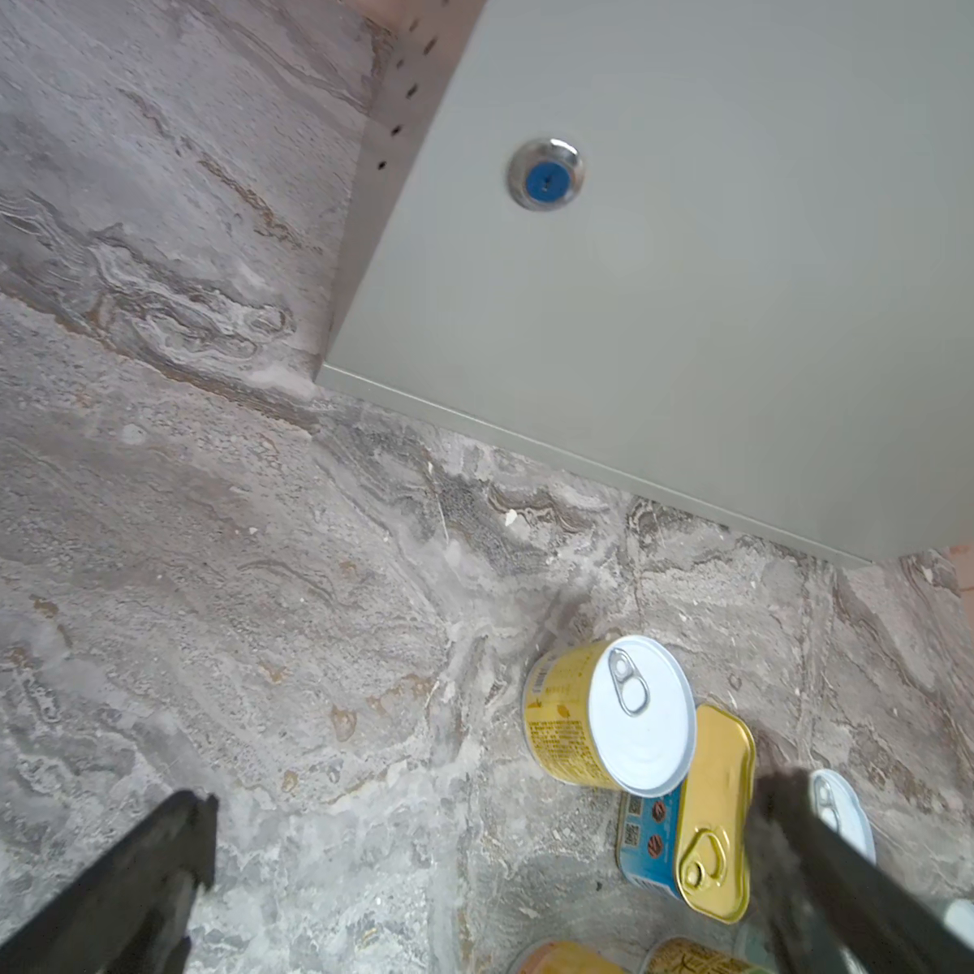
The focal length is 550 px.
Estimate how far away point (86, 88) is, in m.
0.307
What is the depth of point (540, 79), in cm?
16.9
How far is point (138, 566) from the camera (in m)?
0.252
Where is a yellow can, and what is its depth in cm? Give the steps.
Location: (605, 695)
Edges: (523, 716), (694, 716)
Size in pixels = 694 − 523 = 171 px
Physical size ≈ 9.4 cm
Depth = focal length × physical size / size in pixels = 550 × 9.4 / 171 = 30.2 cm
